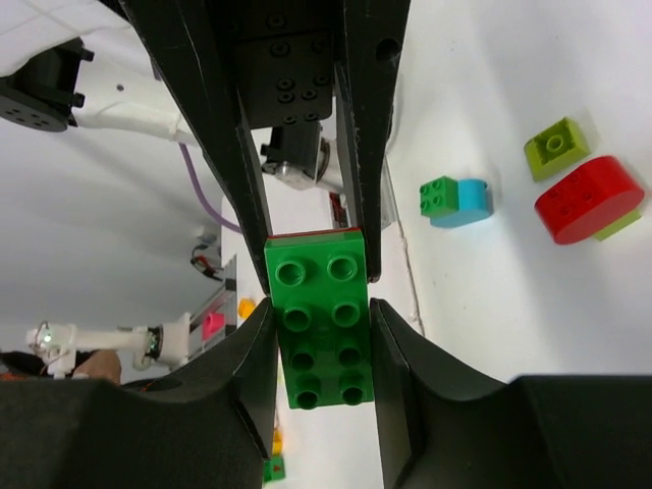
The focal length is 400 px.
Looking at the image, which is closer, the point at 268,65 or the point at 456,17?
the point at 268,65

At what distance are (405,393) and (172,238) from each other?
1463mm

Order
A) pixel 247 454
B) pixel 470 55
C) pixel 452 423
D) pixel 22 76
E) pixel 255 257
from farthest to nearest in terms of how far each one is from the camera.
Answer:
pixel 470 55, pixel 22 76, pixel 255 257, pixel 247 454, pixel 452 423

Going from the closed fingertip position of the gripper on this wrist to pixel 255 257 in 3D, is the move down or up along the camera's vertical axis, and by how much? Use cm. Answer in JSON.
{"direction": "up", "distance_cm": 1.9}

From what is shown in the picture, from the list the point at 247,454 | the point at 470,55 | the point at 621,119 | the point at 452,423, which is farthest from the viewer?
the point at 470,55

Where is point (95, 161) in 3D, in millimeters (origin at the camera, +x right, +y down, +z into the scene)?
(-628, -232, 1046)

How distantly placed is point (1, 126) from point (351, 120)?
1.12m

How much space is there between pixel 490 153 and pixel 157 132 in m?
0.34

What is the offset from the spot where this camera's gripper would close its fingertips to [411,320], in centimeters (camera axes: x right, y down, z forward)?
(9.0, 5.8, 30.2)

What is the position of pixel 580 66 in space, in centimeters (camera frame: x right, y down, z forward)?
(21.2, -15.7, 34.1)

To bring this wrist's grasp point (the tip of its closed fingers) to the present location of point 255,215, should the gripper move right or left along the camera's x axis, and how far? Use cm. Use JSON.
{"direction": "left", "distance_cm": 2.4}

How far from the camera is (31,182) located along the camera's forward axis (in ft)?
3.50

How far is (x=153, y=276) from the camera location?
1618 millimetres

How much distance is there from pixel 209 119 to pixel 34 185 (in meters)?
1.24

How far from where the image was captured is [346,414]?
20.18 inches

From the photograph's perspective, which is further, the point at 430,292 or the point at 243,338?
the point at 430,292

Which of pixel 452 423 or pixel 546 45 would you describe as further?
pixel 546 45

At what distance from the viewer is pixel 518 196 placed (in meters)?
0.37

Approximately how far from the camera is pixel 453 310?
409mm

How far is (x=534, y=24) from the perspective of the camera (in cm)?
38.6

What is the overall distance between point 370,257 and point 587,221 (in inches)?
8.14

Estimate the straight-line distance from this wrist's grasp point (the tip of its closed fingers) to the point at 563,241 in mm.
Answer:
229

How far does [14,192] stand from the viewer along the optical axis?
3.566ft

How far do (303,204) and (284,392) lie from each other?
1.052ft

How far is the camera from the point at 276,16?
13.2 cm

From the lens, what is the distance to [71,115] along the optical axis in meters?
0.38

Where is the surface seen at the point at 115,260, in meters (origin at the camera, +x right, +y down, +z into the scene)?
(-0.803, 0.040, 1.466)
